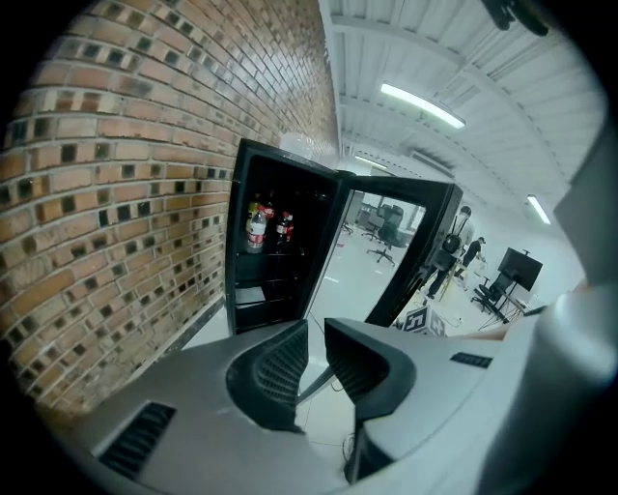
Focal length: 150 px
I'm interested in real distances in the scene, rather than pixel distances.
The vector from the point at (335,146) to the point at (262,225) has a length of 153.6 in.
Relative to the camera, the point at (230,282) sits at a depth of 17.8 in.
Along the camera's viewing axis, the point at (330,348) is 3.7 in out.
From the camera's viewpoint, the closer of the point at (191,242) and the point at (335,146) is the point at (191,242).
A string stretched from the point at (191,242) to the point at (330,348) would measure 29.6 in.
